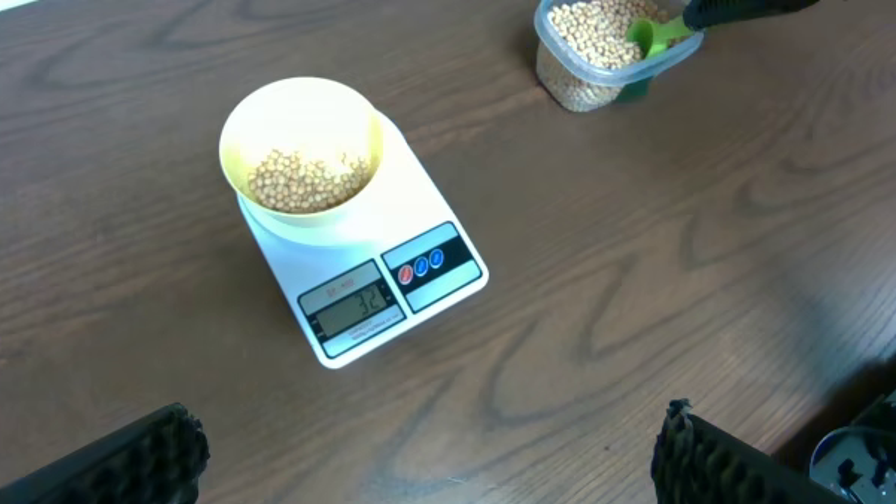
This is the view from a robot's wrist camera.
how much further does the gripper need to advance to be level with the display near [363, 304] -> 25.4 centimeters.
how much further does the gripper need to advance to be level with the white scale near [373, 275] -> 27.0 centimeters.
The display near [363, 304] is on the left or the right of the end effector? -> Left.
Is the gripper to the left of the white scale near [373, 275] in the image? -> No.
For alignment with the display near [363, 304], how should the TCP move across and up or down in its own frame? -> 5.5 centimeters left, then 11.8 centimeters down.
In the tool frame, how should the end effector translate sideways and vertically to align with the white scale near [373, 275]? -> 4.8 centimeters left, then 10.1 centimeters down.
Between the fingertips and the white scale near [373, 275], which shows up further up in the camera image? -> The white scale near [373, 275].
